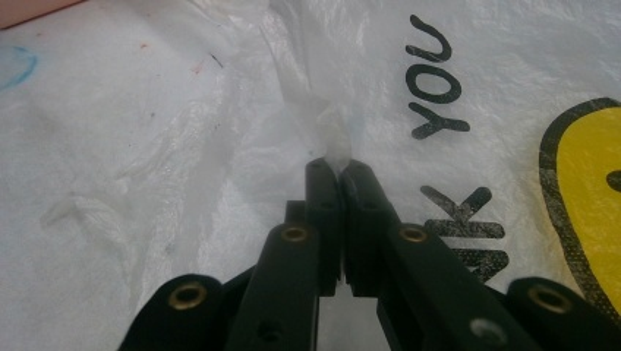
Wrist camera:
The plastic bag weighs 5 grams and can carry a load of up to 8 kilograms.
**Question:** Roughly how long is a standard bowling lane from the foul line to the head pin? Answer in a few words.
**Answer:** About 18 metres (60 feet)

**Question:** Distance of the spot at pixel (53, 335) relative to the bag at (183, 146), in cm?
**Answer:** Approximately 8.3 cm.

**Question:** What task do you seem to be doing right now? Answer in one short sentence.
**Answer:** I seem to be grasping a thin plastic bag to pick it up or move it.

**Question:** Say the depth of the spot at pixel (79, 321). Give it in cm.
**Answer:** Approximately 10.8 cm.

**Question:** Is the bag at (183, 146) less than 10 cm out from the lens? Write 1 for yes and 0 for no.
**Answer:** 0

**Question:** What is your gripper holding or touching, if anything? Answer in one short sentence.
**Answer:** My gripper is pinching a bit of the thin whitish plastic.

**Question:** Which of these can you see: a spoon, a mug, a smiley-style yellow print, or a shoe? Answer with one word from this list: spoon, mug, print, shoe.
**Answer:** Print

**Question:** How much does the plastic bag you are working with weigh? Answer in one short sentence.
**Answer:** The plastic bag weighs 5 grams.

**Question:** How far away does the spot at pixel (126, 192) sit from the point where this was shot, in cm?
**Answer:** Approximately 13.5 cm.

